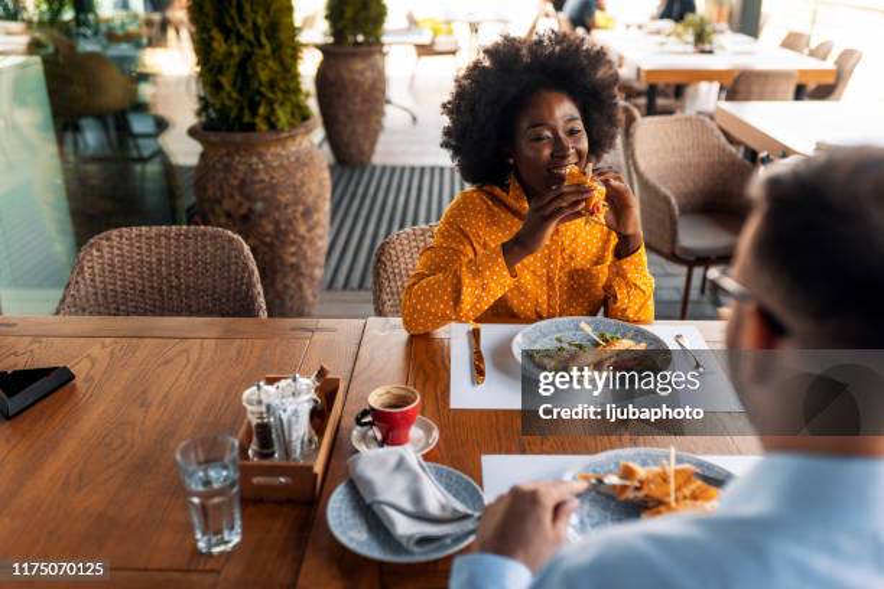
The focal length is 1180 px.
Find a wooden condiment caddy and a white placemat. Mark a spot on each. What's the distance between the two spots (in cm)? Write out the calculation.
Wooden condiment caddy: at (293, 471), depth ≈ 158.4 cm
White placemat: at (510, 370), depth ≈ 194.7 cm
Offset across the image ≈ 33.3 cm
Depth offset = 194.7 - 158.4 = 36.3 cm
Total distance = √(offset across the image² + depth offset²) = √(33.3² + 36.3²) = 49.3 cm
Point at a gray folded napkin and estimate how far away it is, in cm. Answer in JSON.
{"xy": [409, 498], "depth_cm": 154.7}
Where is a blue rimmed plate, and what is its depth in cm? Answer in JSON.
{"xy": [626, 510], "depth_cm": 155.9}
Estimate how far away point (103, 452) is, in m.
1.73
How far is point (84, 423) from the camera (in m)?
1.81
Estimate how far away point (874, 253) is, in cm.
104.0
